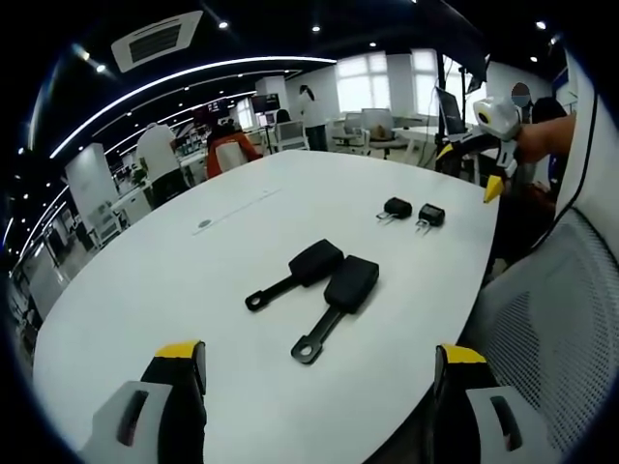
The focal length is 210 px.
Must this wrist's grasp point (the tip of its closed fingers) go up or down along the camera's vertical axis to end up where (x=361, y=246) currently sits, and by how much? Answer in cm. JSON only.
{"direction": "up", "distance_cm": 5.8}

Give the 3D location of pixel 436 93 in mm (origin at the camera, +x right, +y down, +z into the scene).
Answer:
(519, -674, 597)

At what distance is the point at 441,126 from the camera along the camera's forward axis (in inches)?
29.40

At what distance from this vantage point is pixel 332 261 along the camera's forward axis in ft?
0.95

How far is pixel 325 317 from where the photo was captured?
0.763ft

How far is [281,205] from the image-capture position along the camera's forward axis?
490 mm

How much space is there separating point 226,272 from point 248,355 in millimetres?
161

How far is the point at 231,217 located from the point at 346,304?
37.7 centimetres

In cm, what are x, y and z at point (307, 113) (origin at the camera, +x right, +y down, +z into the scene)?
(-22.0, -252.9, 330.0)

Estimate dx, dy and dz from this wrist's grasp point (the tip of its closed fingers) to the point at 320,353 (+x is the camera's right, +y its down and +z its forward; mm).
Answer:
(-1, 58, 87)

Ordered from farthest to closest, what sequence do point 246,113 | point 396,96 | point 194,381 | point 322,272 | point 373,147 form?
point 246,113
point 396,96
point 373,147
point 322,272
point 194,381

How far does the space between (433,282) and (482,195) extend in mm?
417

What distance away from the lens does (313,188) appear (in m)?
0.55

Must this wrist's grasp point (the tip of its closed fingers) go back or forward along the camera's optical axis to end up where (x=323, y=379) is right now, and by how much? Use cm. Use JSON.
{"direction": "forward", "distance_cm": 6.2}

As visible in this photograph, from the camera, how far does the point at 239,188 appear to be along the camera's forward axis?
654 millimetres

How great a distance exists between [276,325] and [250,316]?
1.53 inches

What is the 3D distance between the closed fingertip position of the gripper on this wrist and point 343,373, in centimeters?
9.9

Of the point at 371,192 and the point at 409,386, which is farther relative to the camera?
the point at 371,192

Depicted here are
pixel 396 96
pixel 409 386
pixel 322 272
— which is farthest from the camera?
pixel 396 96

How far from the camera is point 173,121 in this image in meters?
4.33

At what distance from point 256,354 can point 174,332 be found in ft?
0.46

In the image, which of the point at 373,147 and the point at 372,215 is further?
the point at 373,147

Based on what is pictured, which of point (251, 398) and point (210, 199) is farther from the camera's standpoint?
point (210, 199)

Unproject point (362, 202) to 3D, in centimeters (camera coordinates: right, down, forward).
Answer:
(10.0, -10.1, 45.5)

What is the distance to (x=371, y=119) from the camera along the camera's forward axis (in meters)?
2.80

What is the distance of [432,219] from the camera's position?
0.35 metres

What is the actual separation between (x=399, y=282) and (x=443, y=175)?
1.721ft
